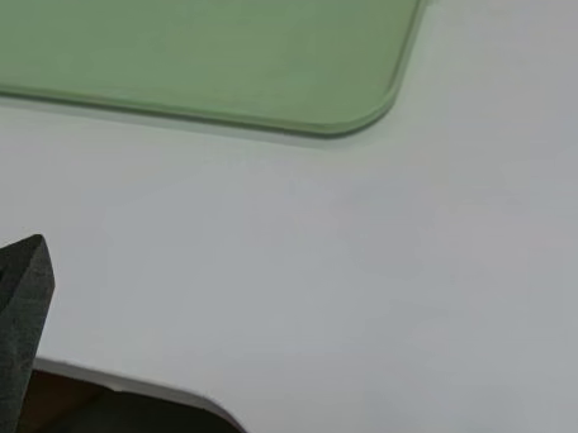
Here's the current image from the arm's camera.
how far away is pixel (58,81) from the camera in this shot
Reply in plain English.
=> That's 47cm.
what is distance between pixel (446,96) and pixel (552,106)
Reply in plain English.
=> 5cm
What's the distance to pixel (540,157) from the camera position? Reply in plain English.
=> Approximately 39cm.
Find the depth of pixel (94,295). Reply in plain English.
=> Maybe 38cm.
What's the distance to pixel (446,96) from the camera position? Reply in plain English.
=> Close to 42cm.
